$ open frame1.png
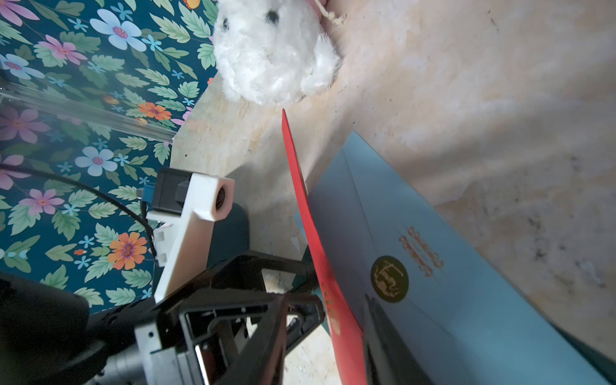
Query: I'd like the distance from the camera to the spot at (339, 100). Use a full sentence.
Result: The scene depth at the spot at (339, 100) is 22.4 centimeters.
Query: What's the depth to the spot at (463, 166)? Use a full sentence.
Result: The spot at (463, 166) is at a depth of 13.8 centimeters.
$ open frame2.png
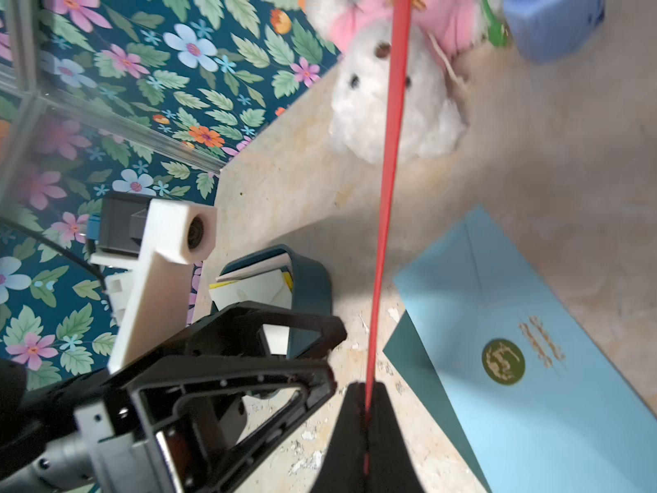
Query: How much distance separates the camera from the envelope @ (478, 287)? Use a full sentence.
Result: The estimated depth of the envelope @ (478, 287) from the camera is 21.8 centimeters.
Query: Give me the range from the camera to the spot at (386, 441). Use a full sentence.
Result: The z-distance from the camera to the spot at (386, 441) is 6.3 centimeters.
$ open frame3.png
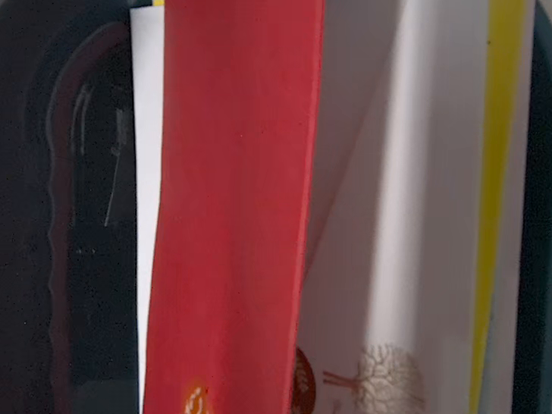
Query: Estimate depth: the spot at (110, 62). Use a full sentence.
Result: The z-distance from the camera to the spot at (110, 62) is 16.8 centimeters.
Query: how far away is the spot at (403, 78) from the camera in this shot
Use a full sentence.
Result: The camera sees the spot at (403, 78) at a depth of 12.3 centimeters.
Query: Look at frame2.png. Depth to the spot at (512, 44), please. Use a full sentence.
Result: The camera sees the spot at (512, 44) at a depth of 23.6 centimeters.
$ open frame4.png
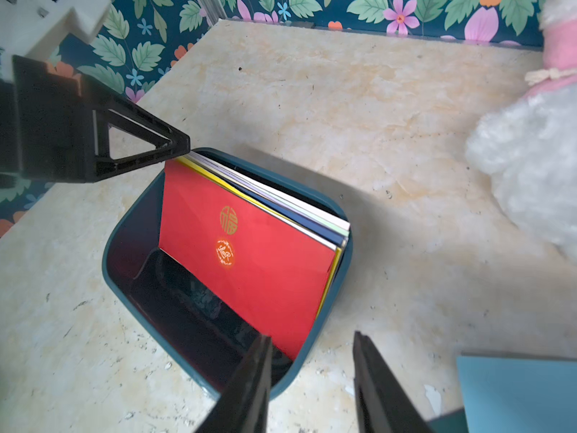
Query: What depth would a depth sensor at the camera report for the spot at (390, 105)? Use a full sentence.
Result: The spot at (390, 105) appears at a camera distance of 32.3 centimeters.
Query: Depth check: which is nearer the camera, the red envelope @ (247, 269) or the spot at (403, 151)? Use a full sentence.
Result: Of the red envelope @ (247, 269) and the spot at (403, 151), nearest the camera position is the red envelope @ (247, 269).
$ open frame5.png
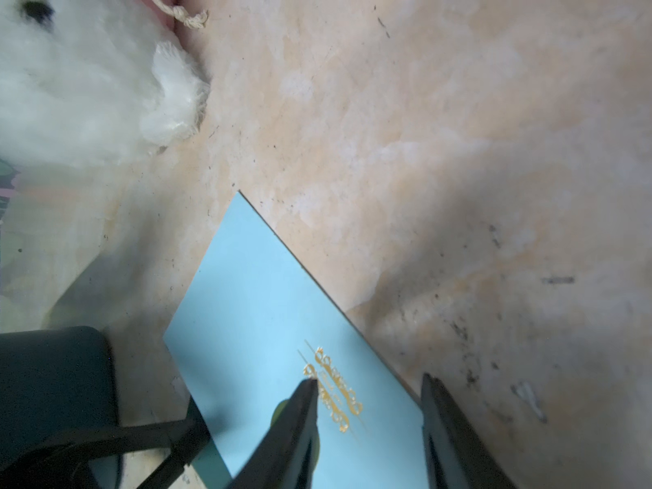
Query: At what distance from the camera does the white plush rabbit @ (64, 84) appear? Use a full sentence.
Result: In this image, the depth of the white plush rabbit @ (64, 84) is roughly 16.5 centimeters.
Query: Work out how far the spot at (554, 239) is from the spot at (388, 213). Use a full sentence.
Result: The estimated distance from the spot at (388, 213) to the spot at (554, 239) is 5.6 centimeters.
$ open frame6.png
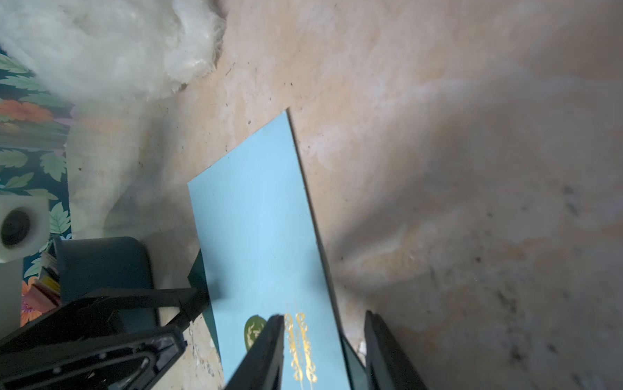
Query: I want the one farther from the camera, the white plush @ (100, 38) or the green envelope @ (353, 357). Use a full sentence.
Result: Checking the white plush @ (100, 38) against the green envelope @ (353, 357), the farther from the camera turns out to be the white plush.
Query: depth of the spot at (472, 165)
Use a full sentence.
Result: The camera is separated from the spot at (472, 165) by 7.6 centimeters.
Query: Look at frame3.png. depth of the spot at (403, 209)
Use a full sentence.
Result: Along the camera's viewing axis, the spot at (403, 209) is 12.3 centimeters out.
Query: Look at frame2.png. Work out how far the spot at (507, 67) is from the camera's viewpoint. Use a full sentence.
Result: Measured from the camera, the spot at (507, 67) is 23.6 centimeters away.
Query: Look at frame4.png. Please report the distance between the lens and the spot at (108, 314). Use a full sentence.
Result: From the lens, the spot at (108, 314) is about 31.0 centimeters away.
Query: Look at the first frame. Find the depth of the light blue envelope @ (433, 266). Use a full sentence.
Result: The light blue envelope @ (433, 266) lies at roughly 14.1 centimeters from the camera.
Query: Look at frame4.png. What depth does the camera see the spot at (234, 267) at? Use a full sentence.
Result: The spot at (234, 267) appears at a camera distance of 23.0 centimeters.
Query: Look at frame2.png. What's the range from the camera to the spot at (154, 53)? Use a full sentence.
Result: The spot at (154, 53) appears at a camera distance of 56.4 centimeters.
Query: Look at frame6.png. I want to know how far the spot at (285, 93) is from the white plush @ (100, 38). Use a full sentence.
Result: The direct distance between the spot at (285, 93) and the white plush @ (100, 38) works out to 11.4 centimeters.
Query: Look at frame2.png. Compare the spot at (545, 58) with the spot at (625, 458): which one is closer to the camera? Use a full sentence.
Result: When the spot at (545, 58) and the spot at (625, 458) are compared by distance to the camera, the closer is the spot at (625, 458).
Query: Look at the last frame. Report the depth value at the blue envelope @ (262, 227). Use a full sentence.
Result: The blue envelope @ (262, 227) is at a depth of 13.9 centimeters.
